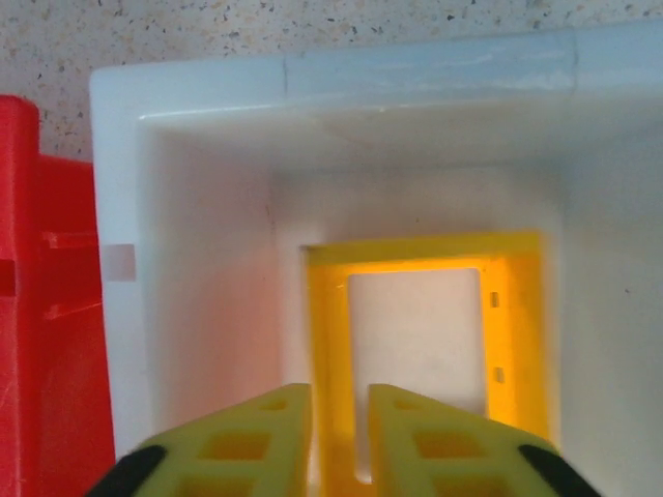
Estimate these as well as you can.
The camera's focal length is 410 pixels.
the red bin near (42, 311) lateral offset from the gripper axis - left 6.0 cm
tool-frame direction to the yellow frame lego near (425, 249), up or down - up
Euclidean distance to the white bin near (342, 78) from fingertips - 6.9 cm
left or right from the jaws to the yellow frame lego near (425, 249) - right
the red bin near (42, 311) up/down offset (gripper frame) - up 2.6 cm
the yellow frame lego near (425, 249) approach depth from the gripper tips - 2.8 cm
